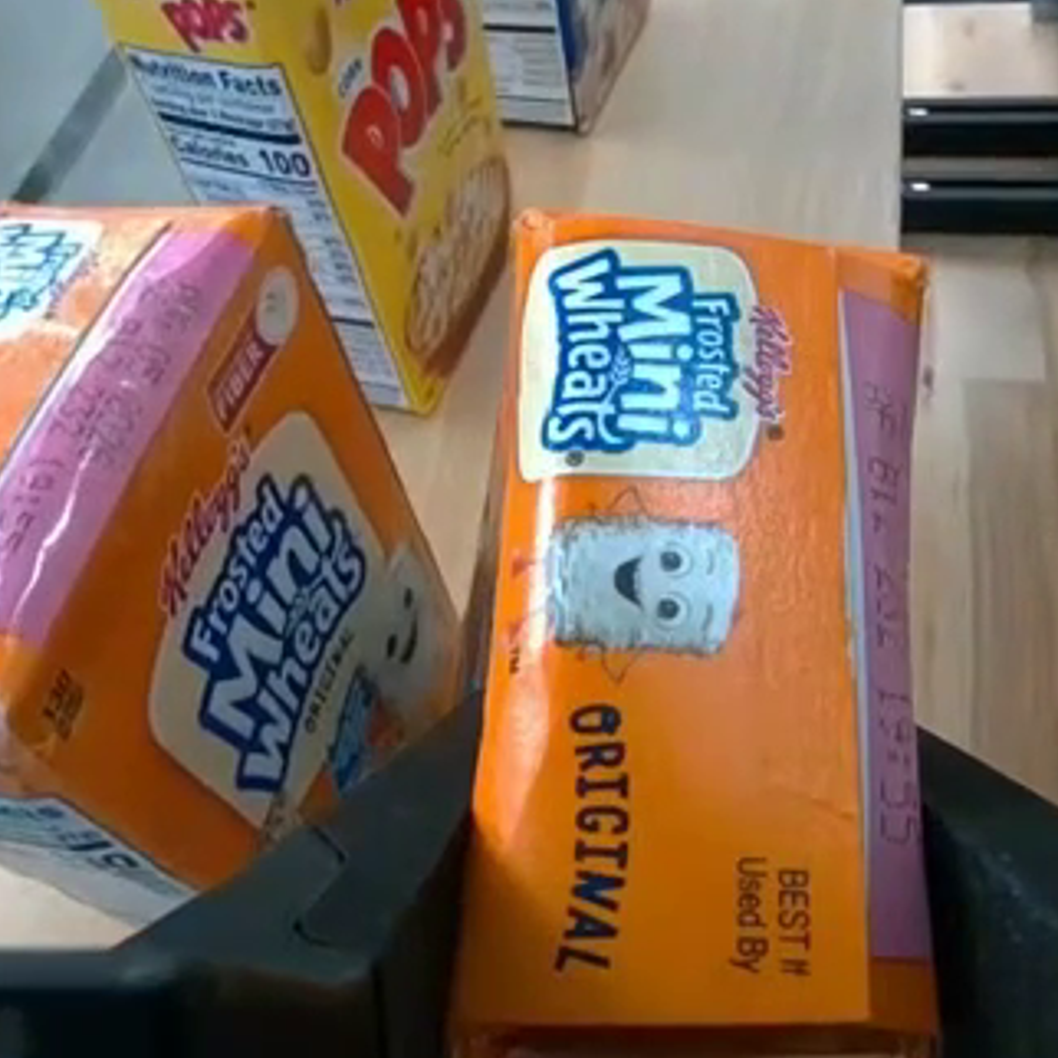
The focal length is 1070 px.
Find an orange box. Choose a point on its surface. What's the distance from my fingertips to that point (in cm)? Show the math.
Where the fingertips would meet: pixel (681, 744), depth: about 11.0 cm
Orange box: pixel (694, 947), depth: about 7.0 cm
Ahead = object depth - fingertip depth = 7.0 - 11.0 = -4.0 cm
Right of the fingertips: about -0.3 cm
Down from the fingertips: about 0.6 cm
Total distance = sqrt(ahead^2 + right^2 + down^2) = sqrt((-4.0)^2 + (-0.3)^2 + 0.6^2) = 4.1 cm
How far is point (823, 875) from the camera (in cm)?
7.1
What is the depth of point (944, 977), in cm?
7.5
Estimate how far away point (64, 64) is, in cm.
234.0
